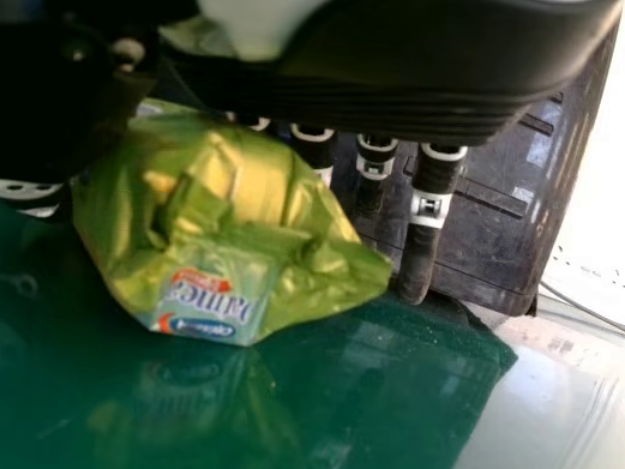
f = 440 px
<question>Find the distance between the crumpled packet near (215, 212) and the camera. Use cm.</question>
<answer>7.8 cm.</answer>
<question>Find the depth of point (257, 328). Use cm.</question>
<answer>9.5 cm.</answer>
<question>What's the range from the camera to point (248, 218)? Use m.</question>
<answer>0.085 m.</answer>
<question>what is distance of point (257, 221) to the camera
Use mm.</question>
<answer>86 mm.</answer>
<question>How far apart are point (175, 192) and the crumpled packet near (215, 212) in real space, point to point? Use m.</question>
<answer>0.008 m.</answer>
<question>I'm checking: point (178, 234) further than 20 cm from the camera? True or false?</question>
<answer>False.</answer>
